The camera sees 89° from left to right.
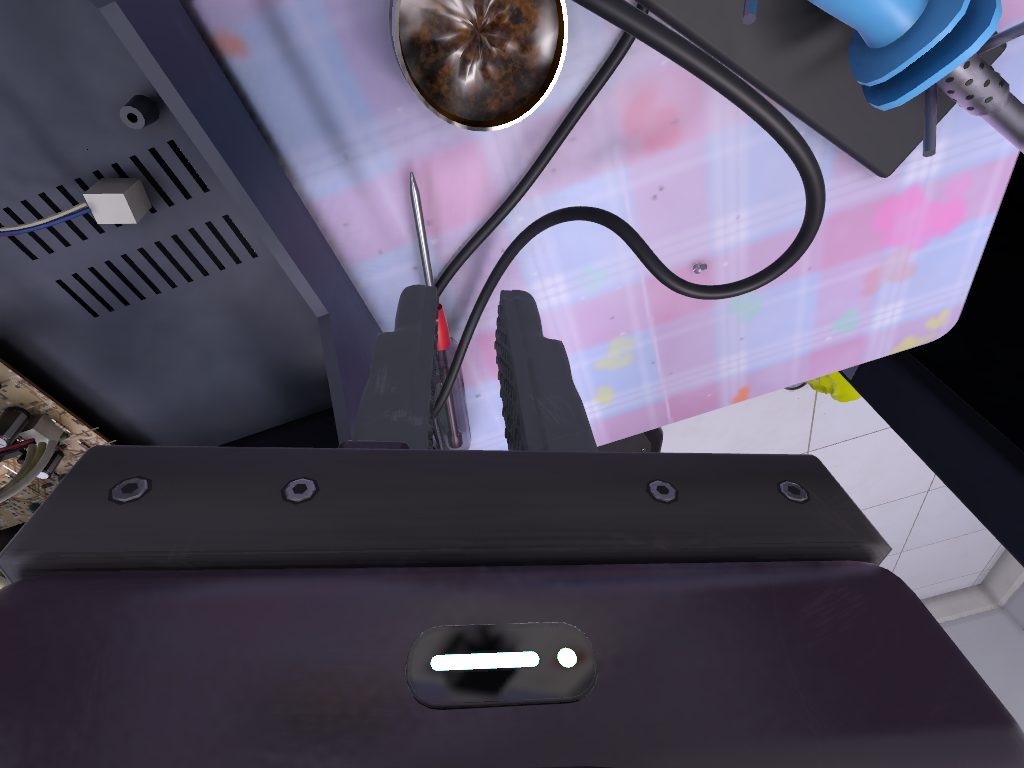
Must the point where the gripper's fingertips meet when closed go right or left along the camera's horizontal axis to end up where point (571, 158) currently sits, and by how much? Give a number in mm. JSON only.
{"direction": "right", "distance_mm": 39}

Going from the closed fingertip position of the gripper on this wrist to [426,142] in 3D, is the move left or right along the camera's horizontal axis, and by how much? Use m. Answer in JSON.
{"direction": "left", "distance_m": 0.021}

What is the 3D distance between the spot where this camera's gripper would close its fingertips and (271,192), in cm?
9.1

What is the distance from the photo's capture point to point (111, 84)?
0.573 ft

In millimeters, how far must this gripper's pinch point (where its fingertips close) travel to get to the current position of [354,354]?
75

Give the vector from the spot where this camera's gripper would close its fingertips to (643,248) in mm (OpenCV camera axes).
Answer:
(58, -24, 11)

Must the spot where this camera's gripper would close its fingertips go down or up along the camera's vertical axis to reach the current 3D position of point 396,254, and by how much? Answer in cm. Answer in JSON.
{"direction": "up", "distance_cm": 3.9}

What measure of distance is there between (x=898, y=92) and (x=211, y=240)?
0.253 meters

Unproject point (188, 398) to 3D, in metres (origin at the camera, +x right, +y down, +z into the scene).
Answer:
(-0.165, 0.007, 0.265)

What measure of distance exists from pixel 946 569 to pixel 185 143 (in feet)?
8.947

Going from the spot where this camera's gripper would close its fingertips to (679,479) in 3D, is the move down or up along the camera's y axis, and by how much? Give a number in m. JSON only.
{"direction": "down", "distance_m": 0.035}

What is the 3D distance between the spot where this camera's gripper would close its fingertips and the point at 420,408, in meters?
0.061

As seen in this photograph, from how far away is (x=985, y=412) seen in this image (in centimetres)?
51.1

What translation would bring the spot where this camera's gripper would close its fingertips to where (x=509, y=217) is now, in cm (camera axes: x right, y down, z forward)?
(1.3, -5.4, 7.3)

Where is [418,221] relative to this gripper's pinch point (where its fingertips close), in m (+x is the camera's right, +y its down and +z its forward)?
(-0.025, -0.047, 0.057)

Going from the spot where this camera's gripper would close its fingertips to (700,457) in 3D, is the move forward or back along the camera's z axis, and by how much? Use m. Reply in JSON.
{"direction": "back", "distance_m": 0.079}

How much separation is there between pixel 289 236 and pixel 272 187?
0.019 metres

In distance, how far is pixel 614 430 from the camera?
34.3 cm

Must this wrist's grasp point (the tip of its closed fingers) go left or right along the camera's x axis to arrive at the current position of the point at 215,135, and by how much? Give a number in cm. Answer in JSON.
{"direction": "left", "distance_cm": 7.9}

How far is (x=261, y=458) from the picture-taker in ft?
0.239
